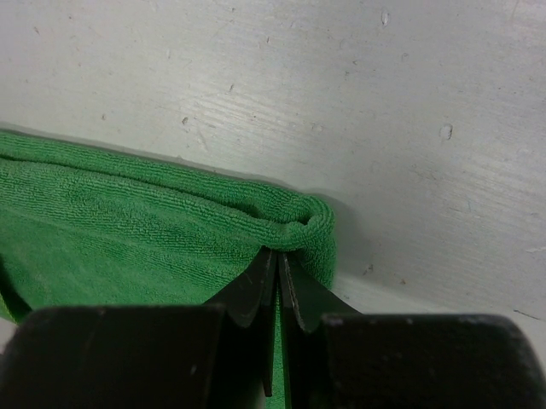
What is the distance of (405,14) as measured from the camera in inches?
3.88

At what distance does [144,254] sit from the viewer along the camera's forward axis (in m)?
0.17

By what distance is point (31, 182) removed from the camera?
16.5 centimetres

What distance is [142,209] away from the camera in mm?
154

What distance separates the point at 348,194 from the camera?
0.13 meters

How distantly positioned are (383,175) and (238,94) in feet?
0.21

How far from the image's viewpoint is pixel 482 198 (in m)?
0.12

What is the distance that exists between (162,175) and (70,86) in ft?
0.20

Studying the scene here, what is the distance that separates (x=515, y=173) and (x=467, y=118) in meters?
0.03

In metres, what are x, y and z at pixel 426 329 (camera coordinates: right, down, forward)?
(0.014, 0.012, 0.033)

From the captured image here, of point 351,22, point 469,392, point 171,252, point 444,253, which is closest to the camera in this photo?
point 469,392

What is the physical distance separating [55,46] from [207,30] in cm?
7.8

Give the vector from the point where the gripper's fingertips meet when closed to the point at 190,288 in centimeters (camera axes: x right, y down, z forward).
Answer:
(-4.5, 2.3, 2.5)

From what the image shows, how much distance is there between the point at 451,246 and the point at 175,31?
5.23 inches

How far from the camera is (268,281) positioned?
3.90 inches

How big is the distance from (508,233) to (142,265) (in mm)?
167

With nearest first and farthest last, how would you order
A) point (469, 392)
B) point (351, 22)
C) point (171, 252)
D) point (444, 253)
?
point (469, 392), point (351, 22), point (444, 253), point (171, 252)

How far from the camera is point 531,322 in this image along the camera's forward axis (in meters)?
0.13

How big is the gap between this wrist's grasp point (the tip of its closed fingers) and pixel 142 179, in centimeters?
6.9

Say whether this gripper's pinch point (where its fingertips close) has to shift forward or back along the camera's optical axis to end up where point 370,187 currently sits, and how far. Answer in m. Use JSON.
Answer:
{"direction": "back", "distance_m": 0.021}

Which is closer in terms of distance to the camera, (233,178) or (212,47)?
(212,47)

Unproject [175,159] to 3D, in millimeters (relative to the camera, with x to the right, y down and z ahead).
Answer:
(-48, -23, 153)

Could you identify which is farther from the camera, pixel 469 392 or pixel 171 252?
pixel 171 252

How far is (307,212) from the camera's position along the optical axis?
0.437 feet

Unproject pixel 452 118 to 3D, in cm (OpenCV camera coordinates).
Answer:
(5.6, -3.0, 10.7)

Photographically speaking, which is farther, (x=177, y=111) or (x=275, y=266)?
(x=177, y=111)

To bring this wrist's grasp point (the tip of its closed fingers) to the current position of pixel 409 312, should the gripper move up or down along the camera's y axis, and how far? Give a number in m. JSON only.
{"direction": "down", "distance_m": 0.028}
